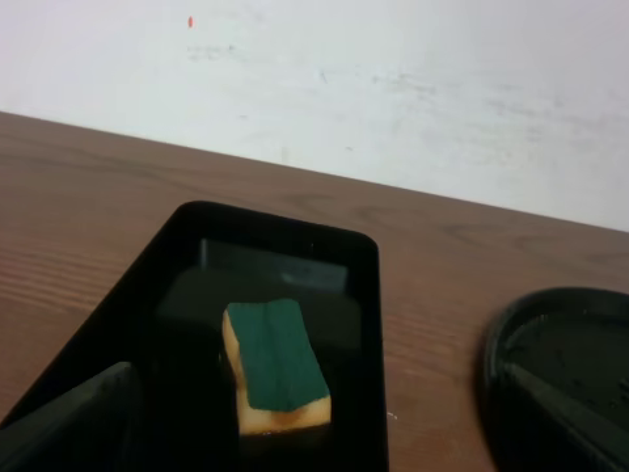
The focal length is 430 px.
I'd like the distance from the camera to pixel (570, 91). In millimeters, please. Roughly is fine. Return JSON.
Answer:
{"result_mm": 551}
Would you say pixel (468, 383) sits under 600 mm away from the camera? Return JSON.
Answer:
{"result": true}
Quick check: how far is pixel (475, 180) from pixel (468, 383)? In millimeters, please. Roughly is fine. Return JSON.
Answer:
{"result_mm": 373}
distance from camera to pixel (440, 310)? In millimeters, please. Roughly is fine. Return JSON.
Answer:
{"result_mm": 394}
Tell me which of pixel (211, 272) and pixel (475, 180) sits nearer to the lens. Return JSON.
Answer:
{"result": "pixel (211, 272)"}
